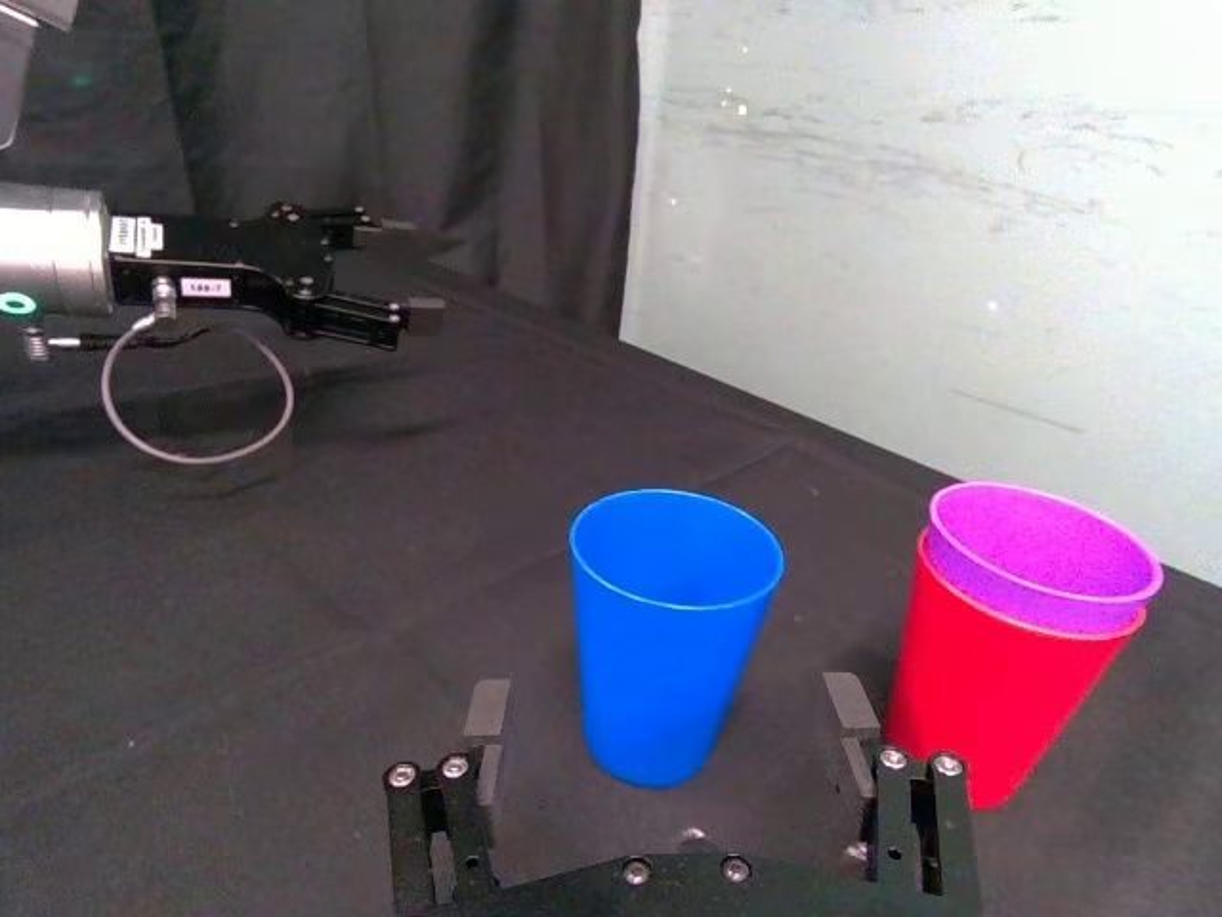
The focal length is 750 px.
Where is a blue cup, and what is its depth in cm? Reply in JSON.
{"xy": [673, 633], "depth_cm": 20.6}
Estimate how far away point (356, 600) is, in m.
0.31
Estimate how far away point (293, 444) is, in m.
0.43
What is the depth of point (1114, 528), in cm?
23.0
